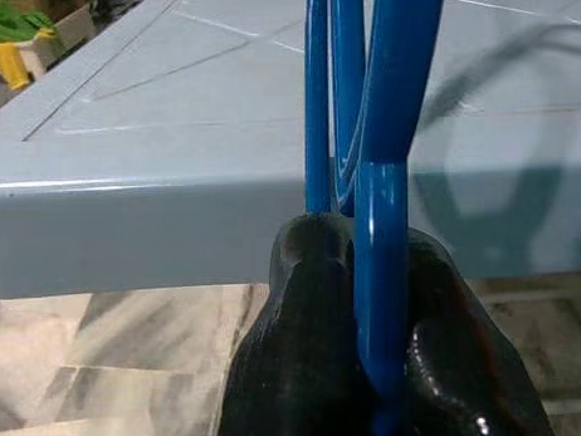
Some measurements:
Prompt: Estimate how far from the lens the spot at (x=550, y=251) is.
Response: 16.5 cm.

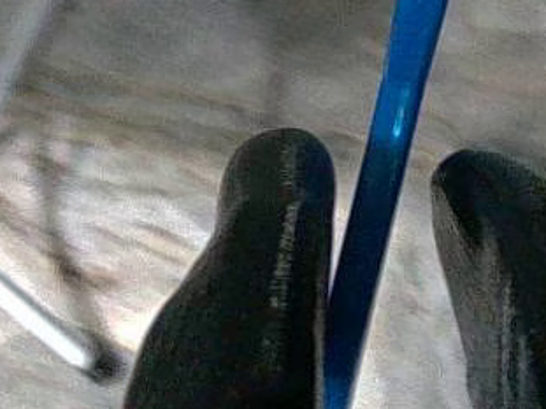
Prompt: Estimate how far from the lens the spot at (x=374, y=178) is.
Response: 9.7 cm.

